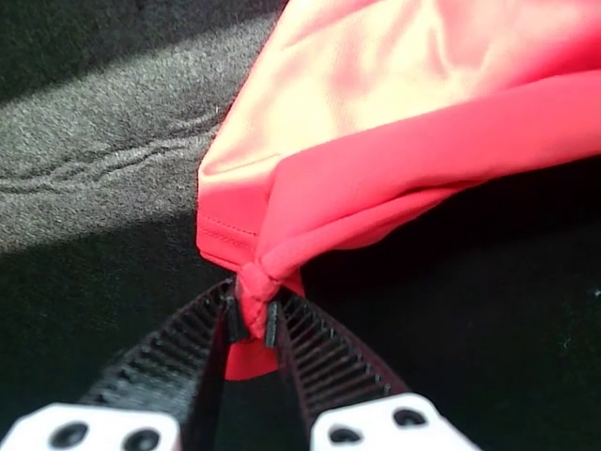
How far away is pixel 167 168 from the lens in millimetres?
209

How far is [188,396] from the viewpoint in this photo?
84 millimetres

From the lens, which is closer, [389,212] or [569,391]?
[389,212]

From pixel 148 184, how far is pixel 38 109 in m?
0.064

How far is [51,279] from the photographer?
0.728ft

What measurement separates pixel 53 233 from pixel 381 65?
6.98 inches

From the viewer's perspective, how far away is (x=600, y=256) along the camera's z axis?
0.654 ft

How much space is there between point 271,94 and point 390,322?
0.409 feet

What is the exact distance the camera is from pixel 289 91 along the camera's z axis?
168 millimetres

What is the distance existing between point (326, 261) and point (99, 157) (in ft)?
0.403

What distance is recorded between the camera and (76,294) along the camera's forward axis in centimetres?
22.2

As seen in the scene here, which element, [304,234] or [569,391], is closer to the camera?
[304,234]

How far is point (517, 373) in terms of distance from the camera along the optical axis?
212mm

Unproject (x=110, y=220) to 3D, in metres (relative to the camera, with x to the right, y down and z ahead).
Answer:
(-0.090, 0.001, 0.214)

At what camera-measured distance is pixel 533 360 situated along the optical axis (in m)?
0.210

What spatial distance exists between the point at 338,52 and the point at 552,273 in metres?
0.144

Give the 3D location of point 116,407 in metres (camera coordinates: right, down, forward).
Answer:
(-0.032, 0.035, 0.079)

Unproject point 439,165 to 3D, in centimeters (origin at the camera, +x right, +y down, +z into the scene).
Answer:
(4.5, -1.6, 13.0)

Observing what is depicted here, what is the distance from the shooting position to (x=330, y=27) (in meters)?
0.165

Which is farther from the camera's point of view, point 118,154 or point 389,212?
point 118,154

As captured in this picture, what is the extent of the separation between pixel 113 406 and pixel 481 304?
18.0 centimetres
